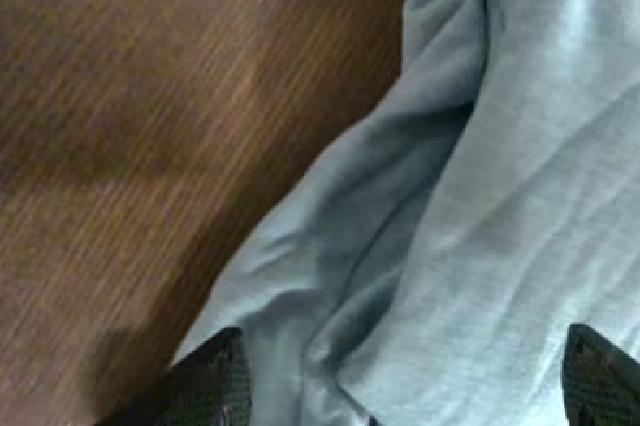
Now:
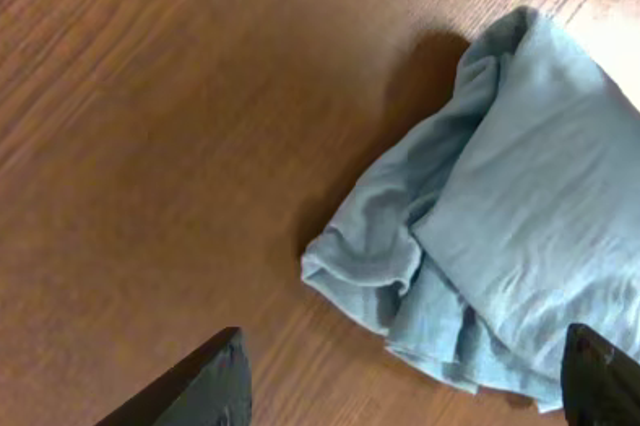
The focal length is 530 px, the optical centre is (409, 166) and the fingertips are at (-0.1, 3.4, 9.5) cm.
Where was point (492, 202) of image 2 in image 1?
[506, 304]
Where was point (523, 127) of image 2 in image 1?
[559, 129]
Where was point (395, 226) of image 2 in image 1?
[300, 382]
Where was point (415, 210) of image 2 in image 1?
[343, 330]
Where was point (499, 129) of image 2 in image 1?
[507, 136]
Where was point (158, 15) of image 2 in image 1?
out of view
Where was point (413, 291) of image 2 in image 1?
out of view
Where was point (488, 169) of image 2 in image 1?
[490, 232]
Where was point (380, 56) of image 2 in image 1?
[238, 5]
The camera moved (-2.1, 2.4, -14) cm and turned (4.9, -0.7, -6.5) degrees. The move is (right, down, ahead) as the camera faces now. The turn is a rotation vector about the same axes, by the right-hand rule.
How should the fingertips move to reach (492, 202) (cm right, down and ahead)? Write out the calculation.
Match in image 1: (506, 304)
Lens distortion: small
Without the rotation = (506, 304) rotated by (-4.9, 0.7, 6.5) degrees = (496, 365)
Shift in y = 365 - 202 = 163 px
Pixels from centre = 365 - 166 = 199 px
Depth = (focal length · move down - pixels from centre · move ahead) / shift = (530 · 2.4 - 199 · (-14)) / 163 = (1272 - (-2786)) / 163 = 4058 / 163 = 24.9 cm
Right of the camera = (x - centre x) · depth / focal length = (492 - 409) · 24.9 / 530 = 3.9 cm
Down from the camera = (y - centre y) · depth / focal length = (202 - 166) · 24.9 / 530 = 1.7 cm
From the fingertips = (right, down, depth) - fingertips = (3.9, 1.7, 24.9) - (-0.1, 3.4, 9.5) = (4.0, -1.7, 15.4) cm
Between the fingers? no
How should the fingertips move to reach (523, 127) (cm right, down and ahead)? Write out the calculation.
Match in image 1: (559, 129)
Lens distortion: small
Without the rotation = (559, 129) rotated by (-4.9, 0.7, 6.5) degrees = (567, 192)
Shift in y = 192 - 127 = 65 px
Pixels from centre = 192 - 166 = 26 px
Depth = (focal length · move down - pixels from centre · move ahead) / shift = (530 · 2.4 - 26 · (-14)) / 65 = (1272 - (-364)) / 65 = 1636 / 65 = 25.2 cm
Right of the camera = (x - centre x) · depth / focal length = (523 - 409) · 25.2 / 530 = 5.4 cm
Down from the camera = (y - centre y) · depth / focal length = (127 - 166) · 25.2 / 530 = -1.9 cm
From the fingertips = (right, down, depth) - fingertips = (5.4, -1.9, 25.2) - (-0.1, 3.4, 9.5) = (5.5, -5.3, 15.7) cm
Between the fingers? no
